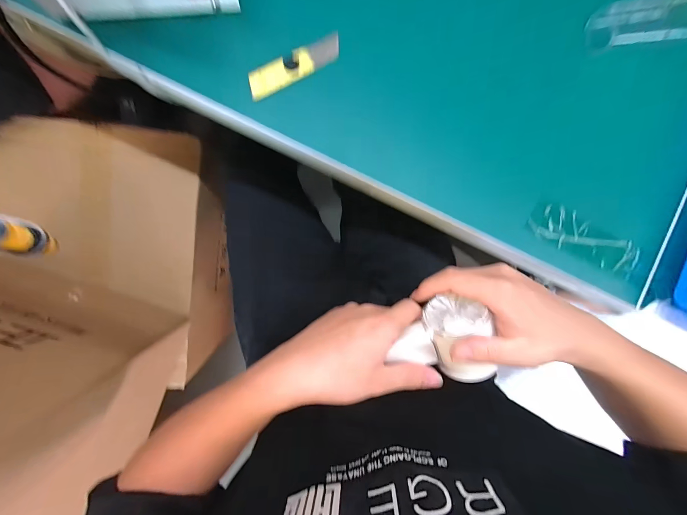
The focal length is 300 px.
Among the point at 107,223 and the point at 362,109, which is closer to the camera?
the point at 362,109

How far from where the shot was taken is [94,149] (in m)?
0.557

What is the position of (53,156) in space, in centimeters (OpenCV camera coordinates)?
(-52.8, -18.5, 55.5)

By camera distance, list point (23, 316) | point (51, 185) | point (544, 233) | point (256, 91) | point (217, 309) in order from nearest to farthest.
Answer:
point (256, 91) → point (544, 233) → point (23, 316) → point (51, 185) → point (217, 309)

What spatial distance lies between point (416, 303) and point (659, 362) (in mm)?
211

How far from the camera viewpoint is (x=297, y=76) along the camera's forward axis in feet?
0.961

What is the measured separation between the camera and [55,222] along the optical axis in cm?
54.9

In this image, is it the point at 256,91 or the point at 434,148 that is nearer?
the point at 256,91

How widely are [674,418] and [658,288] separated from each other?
0.172 m

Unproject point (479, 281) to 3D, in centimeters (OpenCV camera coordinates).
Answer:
(10.7, 1.9, 24.0)

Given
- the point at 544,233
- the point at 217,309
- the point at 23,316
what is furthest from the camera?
the point at 217,309

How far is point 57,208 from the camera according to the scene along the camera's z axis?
1.825 ft

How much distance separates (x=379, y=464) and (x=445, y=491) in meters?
0.057

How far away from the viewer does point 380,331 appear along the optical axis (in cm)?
24.6

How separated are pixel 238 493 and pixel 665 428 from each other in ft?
1.198

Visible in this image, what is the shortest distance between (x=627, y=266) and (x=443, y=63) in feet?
1.136

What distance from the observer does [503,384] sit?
18.93 inches

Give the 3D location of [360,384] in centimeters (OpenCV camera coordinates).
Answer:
(1.3, 9.8, 23.3)

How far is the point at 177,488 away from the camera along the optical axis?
243 mm

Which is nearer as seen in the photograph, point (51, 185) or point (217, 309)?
point (51, 185)

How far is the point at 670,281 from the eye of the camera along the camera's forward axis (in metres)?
0.355

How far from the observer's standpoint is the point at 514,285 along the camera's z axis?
0.237 metres

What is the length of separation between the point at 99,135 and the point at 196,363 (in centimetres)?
47.9
